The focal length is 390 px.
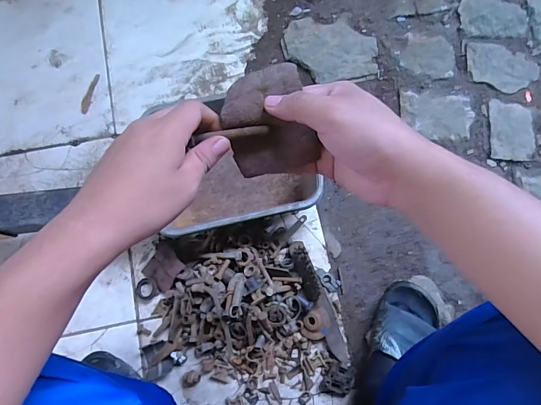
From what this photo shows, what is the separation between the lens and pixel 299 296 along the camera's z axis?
29.37 inches

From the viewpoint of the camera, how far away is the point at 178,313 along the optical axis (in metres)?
0.722

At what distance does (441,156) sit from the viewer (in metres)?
0.280

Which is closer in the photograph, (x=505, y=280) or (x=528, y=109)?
(x=505, y=280)

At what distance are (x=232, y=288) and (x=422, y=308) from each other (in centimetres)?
35.7

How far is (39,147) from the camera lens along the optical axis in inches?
32.92

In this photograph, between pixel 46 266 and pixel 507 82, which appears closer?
pixel 46 266

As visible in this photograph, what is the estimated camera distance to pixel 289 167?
348 mm

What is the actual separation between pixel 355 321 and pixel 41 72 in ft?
2.874

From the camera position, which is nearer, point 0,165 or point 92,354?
point 92,354

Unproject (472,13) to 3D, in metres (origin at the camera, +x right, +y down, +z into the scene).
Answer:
(0.466, -0.437, 0.889)

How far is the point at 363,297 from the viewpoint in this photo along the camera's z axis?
2.573 ft

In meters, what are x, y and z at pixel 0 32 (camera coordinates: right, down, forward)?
(-0.617, -0.390, 0.882)

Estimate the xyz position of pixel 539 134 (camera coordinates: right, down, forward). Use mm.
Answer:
(588, -150, 843)

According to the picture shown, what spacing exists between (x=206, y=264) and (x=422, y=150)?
546 mm

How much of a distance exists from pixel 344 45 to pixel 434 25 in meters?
0.217

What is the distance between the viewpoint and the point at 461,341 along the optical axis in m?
0.350

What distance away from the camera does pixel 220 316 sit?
71.0cm

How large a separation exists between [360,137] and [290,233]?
532mm

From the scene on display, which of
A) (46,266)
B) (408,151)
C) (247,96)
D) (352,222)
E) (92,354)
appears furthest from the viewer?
(352,222)

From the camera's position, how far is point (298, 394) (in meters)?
0.738

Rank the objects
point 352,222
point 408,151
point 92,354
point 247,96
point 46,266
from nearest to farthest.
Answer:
point 46,266
point 408,151
point 247,96
point 92,354
point 352,222

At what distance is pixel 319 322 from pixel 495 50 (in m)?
0.731
